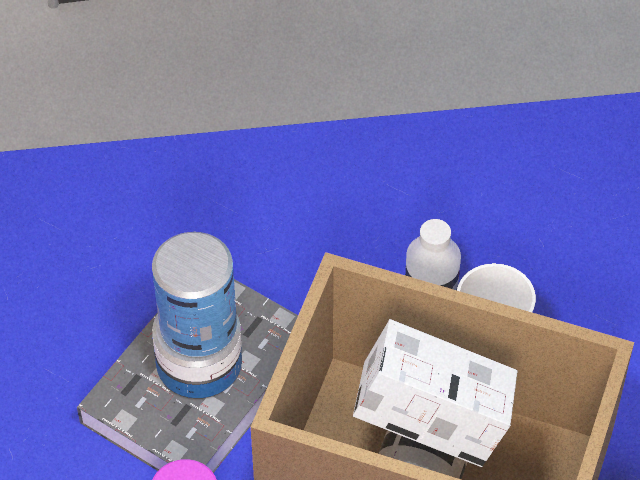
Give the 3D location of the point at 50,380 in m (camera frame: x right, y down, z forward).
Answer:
(-0.271, 0.141, 1.979)

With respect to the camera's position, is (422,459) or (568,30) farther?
(568,30)

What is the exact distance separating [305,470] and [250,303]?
0.259 meters

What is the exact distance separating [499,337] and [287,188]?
0.363 meters

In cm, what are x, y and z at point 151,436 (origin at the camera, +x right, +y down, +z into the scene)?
(-16.3, 19.0, 190.5)

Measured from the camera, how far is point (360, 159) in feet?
7.008

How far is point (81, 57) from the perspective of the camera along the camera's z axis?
3.259 metres

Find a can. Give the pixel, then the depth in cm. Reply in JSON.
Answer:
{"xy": [195, 293], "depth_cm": 178.4}

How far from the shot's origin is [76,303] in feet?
6.665

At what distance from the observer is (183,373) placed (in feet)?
6.181

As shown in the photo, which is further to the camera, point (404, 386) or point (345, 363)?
point (345, 363)

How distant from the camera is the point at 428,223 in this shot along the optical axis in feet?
6.301

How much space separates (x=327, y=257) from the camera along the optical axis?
1.858 metres

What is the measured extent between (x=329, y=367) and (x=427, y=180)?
25.8 cm

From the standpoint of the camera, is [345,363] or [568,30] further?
[568,30]

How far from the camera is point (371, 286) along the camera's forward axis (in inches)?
73.13

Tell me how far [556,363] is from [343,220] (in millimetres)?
337

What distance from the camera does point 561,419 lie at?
193.1 centimetres
